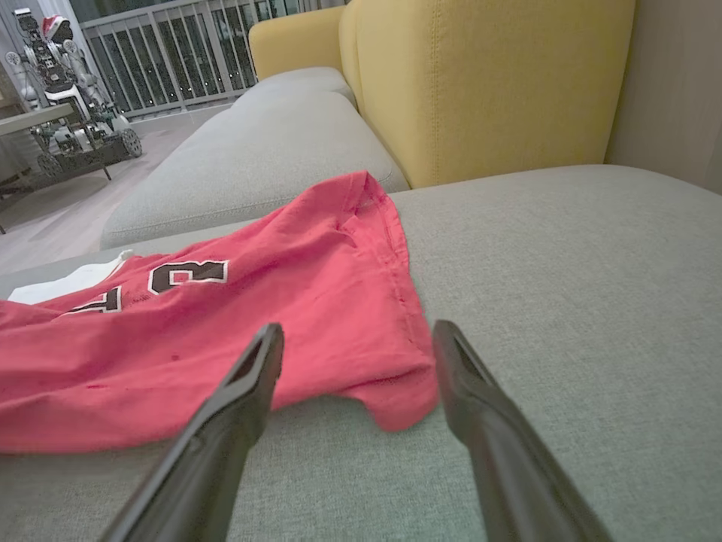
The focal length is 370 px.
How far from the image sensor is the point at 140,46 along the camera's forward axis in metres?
3.457

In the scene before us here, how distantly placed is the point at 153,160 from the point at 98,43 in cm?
181.0

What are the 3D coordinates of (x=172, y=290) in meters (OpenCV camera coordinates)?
(-0.127, 0.013, 0.246)

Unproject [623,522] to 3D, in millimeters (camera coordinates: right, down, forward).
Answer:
(107, 101, 141)

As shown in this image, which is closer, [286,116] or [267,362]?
[267,362]

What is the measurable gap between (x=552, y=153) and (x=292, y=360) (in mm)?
563

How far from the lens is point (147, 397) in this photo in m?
0.189

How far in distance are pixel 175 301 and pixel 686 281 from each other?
0.342 metres

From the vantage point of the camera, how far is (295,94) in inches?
57.77

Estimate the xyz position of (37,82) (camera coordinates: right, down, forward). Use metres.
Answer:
(-2.062, -1.209, 2.330)

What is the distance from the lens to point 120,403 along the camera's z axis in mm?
183

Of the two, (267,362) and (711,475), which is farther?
(711,475)

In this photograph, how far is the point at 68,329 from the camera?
0.212 meters

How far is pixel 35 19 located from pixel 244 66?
1675 millimetres

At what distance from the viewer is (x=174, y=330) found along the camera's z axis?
0.236 meters

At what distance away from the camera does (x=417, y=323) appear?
23.6cm

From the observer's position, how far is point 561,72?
1.746 feet

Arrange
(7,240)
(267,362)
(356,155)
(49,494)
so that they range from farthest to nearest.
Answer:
1. (7,240)
2. (356,155)
3. (49,494)
4. (267,362)

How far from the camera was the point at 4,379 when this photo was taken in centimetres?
19.0

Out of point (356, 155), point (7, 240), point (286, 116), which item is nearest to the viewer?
point (356, 155)

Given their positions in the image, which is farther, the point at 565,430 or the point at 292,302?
the point at 292,302

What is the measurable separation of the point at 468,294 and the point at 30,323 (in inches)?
11.73

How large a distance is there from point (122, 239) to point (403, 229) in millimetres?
495
